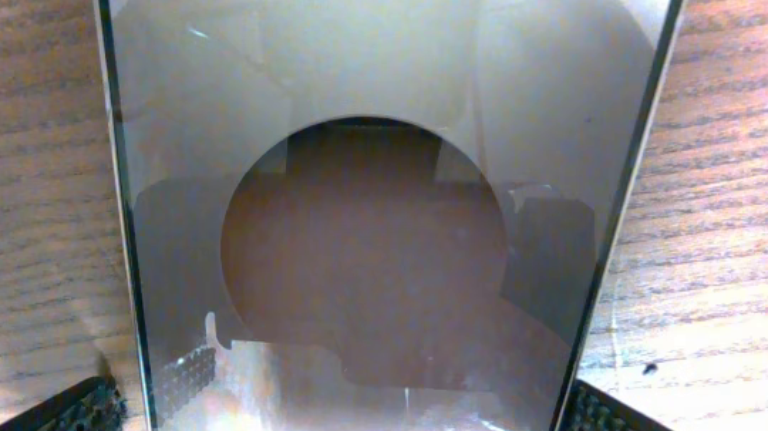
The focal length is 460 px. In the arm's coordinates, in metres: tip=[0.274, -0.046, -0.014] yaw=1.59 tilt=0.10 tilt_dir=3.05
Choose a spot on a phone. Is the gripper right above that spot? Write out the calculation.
Phone: pixel (379, 135)
Spot straight below the gripper: (331, 403)
Offset right in the picture ≈ 0.007 m
Offset up in the picture ≈ 0.055 m
Picture right, in the arm's axes = (cos(yaw), sin(yaw)) = (cos(1.59), sin(1.59)) = (-0.019, 1.000)
Picture up, in the arm's axes = (-sin(yaw), cos(yaw)) = (-1.000, -0.019)
Move = offset right * picture right + offset up * picture up = 0.007 * (-0.019, 1.000) + 0.055 * (-1.000, -0.019) = (-0.055, 0.006) m
New position = tip + move = (0.274, -0.046) + (-0.055, 0.006) = (0.219, -0.040) m
Length of the move = sqrt((-0.055)^2 + 0.006^2) = 0.055 m
Lined up (within 0.02 m)? 0.055 >= 0.02, so no
